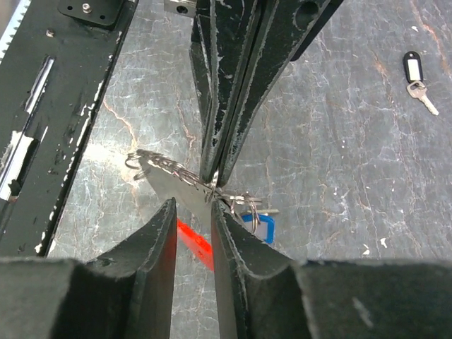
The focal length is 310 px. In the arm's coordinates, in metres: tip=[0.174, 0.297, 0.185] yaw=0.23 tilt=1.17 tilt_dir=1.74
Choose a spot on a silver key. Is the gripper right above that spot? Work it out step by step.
Silver key: at (417, 90)
Where the gripper would land: (171, 233)
Error right in the picture ≈ 0.323 m
Error up in the picture ≈ 0.190 m
Picture right, in the arm's axes = (cos(yaw), sin(yaw)) = (cos(0.23), sin(0.23)) = (0.974, 0.228)
Picture up, in the arm's axes = (-sin(yaw), cos(yaw)) = (-0.228, 0.974)
Move = error right × picture right + error up × picture up = 0.323 × (0.974, 0.228) + 0.190 × (-0.228, 0.974) = (0.271, 0.259) m
New position = tip + move = (0.174, 0.297) + (0.271, 0.259) = (0.445, 0.556) m
Distance to move = √(0.271² + 0.259²) = 0.375 m
Lined up (within 0.02 m)? 0.375 ≥ 0.02, so no
